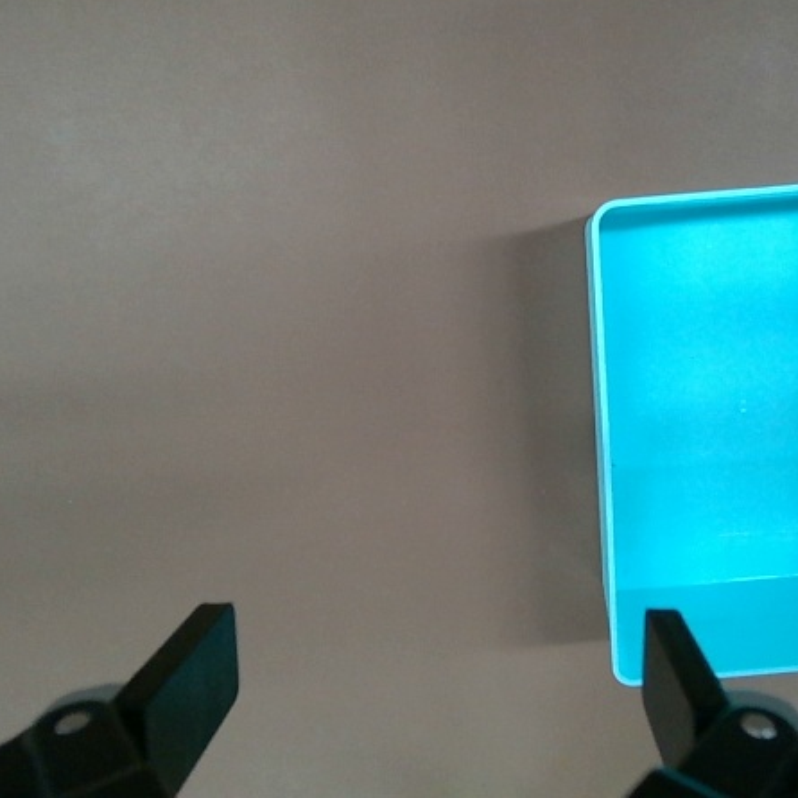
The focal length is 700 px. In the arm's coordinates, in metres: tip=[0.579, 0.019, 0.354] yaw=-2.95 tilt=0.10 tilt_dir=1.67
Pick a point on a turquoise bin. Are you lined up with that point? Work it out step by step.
Turquoise bin: pixel (797, 339)
Going straight down, the gripper lands at: (477, 347)
Offset right in the image ≈ 0.238 m
Offset up in the image ≈ 0.005 m
Image right, in the arm's axes = (cos(yaw), sin(yaw)) = (cos(-2.95), sin(-2.95)) = (-0.982, -0.190)
Image up, in the arm's axes = (-sin(yaw), cos(yaw)) = (0.190, -0.982)
Move = offset right × image right + offset up × image up = 0.238 × (-0.982, -0.190) + 0.005 × (0.190, -0.982) = (-0.233, -0.050) m
Target = tip + move = (0.579, 0.019) + (-0.233, -0.050) = (0.346, -0.031) m
Distance to move = √((-0.233)² + (-0.050)²) = 0.238 m
Lined up (within 0.02 m)? 0.238 ≥ 0.02, so no
